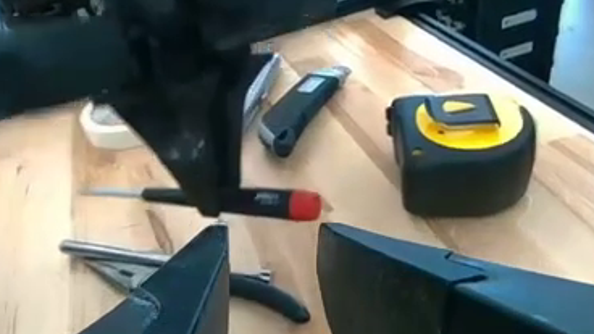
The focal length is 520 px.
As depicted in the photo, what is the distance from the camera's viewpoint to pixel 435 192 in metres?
0.317

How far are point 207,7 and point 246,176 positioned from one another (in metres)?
0.199

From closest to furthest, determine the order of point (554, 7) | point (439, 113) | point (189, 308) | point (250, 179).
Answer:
point (189, 308) < point (439, 113) < point (250, 179) < point (554, 7)

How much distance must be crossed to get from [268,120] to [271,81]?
0.090 metres

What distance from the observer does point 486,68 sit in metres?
0.471

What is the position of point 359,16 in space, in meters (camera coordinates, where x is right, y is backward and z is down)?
(0.068, -0.594, -0.168)

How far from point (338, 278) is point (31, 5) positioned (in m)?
0.489

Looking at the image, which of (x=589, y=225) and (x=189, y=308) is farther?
(x=589, y=225)

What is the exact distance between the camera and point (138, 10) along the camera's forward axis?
0.199 m

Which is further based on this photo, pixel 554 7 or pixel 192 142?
pixel 554 7

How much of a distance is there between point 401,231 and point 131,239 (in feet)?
0.585

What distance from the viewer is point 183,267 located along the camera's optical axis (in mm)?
80

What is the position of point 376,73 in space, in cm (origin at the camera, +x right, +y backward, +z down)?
(7.1, -48.8, -8.6)

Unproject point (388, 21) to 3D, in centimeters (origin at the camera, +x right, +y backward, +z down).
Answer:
(9.7, -57.7, -15.7)

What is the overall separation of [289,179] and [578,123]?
204 mm

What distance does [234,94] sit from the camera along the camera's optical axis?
0.241 m

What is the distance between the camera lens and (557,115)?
396mm

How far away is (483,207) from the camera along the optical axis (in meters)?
0.322

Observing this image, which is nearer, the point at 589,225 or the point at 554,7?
the point at 589,225

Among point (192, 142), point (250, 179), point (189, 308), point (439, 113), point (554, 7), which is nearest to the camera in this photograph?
point (189, 308)

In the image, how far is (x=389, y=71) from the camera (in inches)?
19.18

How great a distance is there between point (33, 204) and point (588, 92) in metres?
1.745

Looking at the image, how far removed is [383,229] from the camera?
331mm
